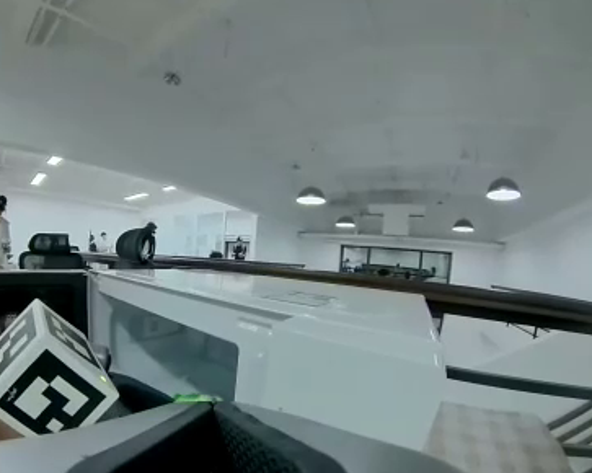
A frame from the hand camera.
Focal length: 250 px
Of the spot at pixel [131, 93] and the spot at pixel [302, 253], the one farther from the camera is the spot at pixel [302, 253].
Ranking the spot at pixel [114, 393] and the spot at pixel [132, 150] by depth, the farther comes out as the spot at pixel [132, 150].
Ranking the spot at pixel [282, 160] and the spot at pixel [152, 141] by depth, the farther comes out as the spot at pixel [282, 160].
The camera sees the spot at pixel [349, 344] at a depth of 0.11 m.
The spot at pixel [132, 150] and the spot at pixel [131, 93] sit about 0.80 m from each other.
